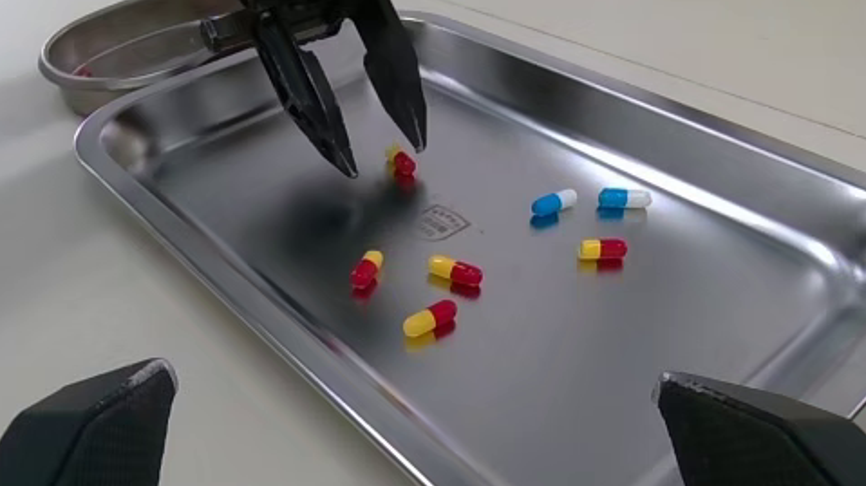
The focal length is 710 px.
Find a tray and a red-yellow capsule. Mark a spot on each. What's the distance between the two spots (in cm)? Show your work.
Tray: at (780, 273), depth ≈ 24.7 cm
Red-yellow capsule: at (438, 315), depth ≈ 23.7 cm
Offset in the image plane ≈ 12.3 cm
Depth offset = 24.7 - 23.7 = 1.0 cm
Straight-line distance = √(offset in the image plane² + depth offset²) = √(12.3² + 1.0²) = 12.3 cm
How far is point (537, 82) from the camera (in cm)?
32.8
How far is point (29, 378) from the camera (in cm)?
24.0
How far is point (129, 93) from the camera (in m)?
0.347
